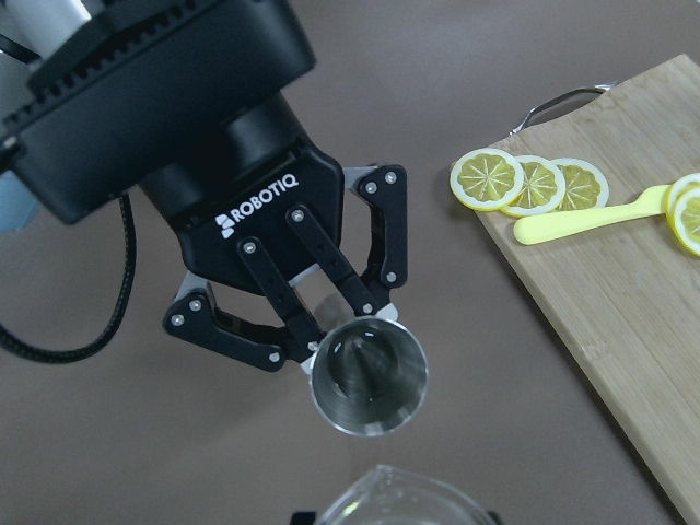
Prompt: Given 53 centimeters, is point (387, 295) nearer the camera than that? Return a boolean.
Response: true

